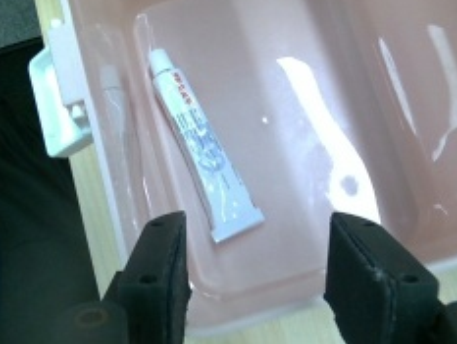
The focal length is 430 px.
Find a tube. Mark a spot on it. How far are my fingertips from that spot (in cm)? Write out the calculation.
Where the fingertips would meet: at (254, 246), depth ≈ 11.2 cm
Tube: at (203, 142), depth ≈ 26.4 cm
Ahead = object depth − fingertip depth = 26.4 − 11.2 = 15.2 cm
Right of the fingertips ≈ -2.0 cm
Down from the fingertips ≈ -5.5 cm
Straight-line distance = √(ahead² + right² + down²) = √(15.2² + (-2.0)² + (-5.5)²) = 16.3 cm
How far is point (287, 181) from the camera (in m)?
0.27
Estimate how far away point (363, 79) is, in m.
0.28
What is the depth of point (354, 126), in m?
0.27
